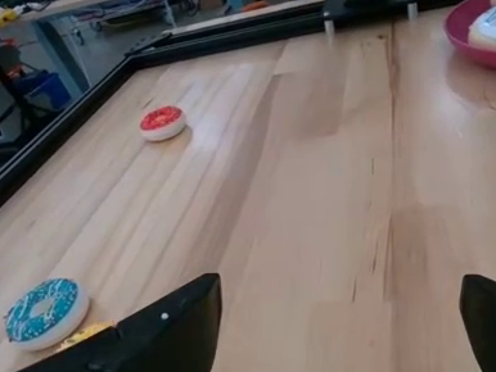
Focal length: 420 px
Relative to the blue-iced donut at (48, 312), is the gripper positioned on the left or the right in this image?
right
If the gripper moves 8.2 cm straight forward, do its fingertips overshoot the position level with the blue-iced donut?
no
